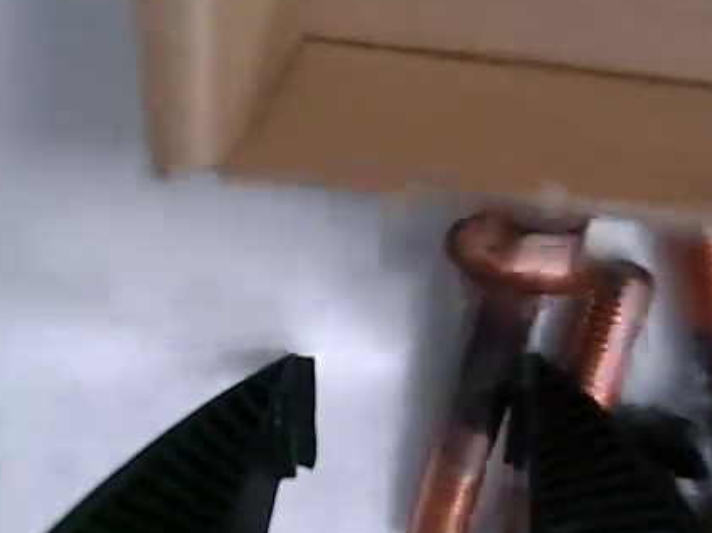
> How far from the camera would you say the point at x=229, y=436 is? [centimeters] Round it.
11 cm
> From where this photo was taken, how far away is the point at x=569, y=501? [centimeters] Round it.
9 cm
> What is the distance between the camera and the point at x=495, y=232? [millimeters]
121 mm
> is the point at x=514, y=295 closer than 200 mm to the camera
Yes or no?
Yes
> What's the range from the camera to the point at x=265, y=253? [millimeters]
128 mm
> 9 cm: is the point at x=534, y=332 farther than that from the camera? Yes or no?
Yes
